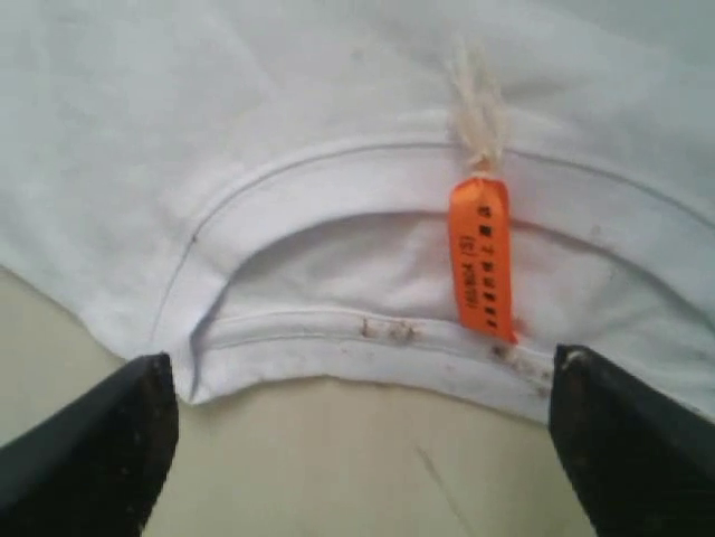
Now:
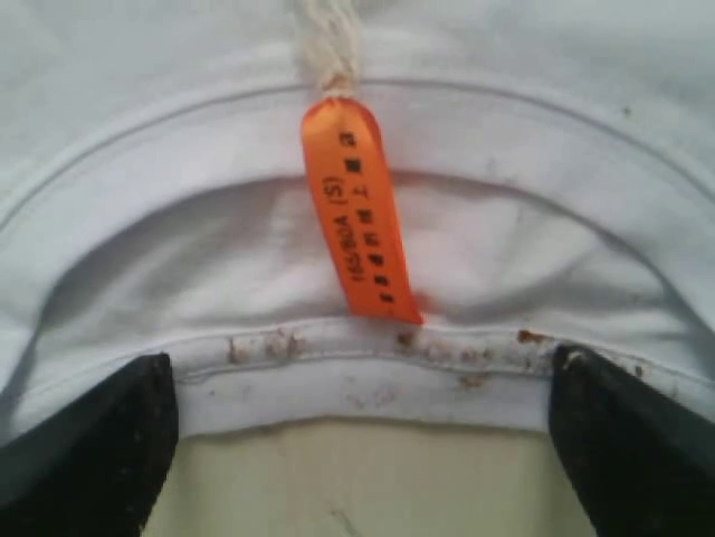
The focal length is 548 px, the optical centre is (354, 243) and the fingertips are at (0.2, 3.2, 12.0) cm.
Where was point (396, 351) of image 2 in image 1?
[489, 358]
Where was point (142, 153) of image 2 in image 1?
[323, 176]
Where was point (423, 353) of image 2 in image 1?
[512, 365]
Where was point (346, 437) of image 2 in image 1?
[438, 407]
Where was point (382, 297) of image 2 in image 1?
[488, 322]
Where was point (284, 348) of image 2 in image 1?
[403, 335]
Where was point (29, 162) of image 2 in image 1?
[242, 167]
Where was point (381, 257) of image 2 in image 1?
[493, 296]
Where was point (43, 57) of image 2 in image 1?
[259, 92]
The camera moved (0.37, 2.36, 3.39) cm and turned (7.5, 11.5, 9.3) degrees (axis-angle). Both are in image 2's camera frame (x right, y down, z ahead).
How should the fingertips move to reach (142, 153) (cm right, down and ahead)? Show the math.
In image 1: (323, 176)
Lens distortion: small
Corrected for the turn = (323, 176) rotated by (-7.5, -11.5, -9.3) degrees = (206, 262)
Shift in y = 262 - 153 = 109 px
Pixels from centre = 262 - 243 = 19 px
Depth = (focal length × move down - pixels from centre × move ahead) / shift = (548 × 2.36 - 19 × 3.39) / 109 = (1293.28 - 64.41) / 109 = 1228.87 / 109 = 11.3 cm
Right of the camera = (x - centre x) × depth / focal length = (142 - 354) × 11.3 / 548 = -4.4 cm
Down from the camera = (y - centre y) × depth / focal length = (153 - 243) × 11.3 / 548 = -1.9 cm
Offset = (right, down, depth) - fingertips = (-4.4, -1.9, 11.3) - (0.2, 3.2, 12.0) = (-4.6, -5.1, -0.7) cm
Between the fingers? no
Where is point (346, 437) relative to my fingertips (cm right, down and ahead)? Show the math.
In image 1: (438, 407)
Lens distortion: small
Corrected for the turn = (438, 407) rotated by (-7.5, -11.5, -9.3) degrees = (361, 478)
Shift in y = 478 - 437 = 41 px
Pixels from centre = 478 - 243 = 235 px
Depth = (focal length × move down - pixels from centre × move ahead) / shift = (548 × 2.36 - 235 × 3.39) / 41 = (1293.28 - 796.65) / 41 = 496.63 / 41 = 12.1 cm
Right of the camera = (x - centre x) × depth / focal length = (346 - 354) × 12.1 / 548 = -0.2 cm
Down from the camera = (y - centre y) × depth / focal length = (437 - 243) × 12.1 / 548 = 4.3 cm
Offset = (right, down, depth) - fingertips = (-0.2, 4.3, 12.1) - (0.2, 3.2, 12.0) = (-0.4, 1.1, 0.1) cm
Between the fingers? yes
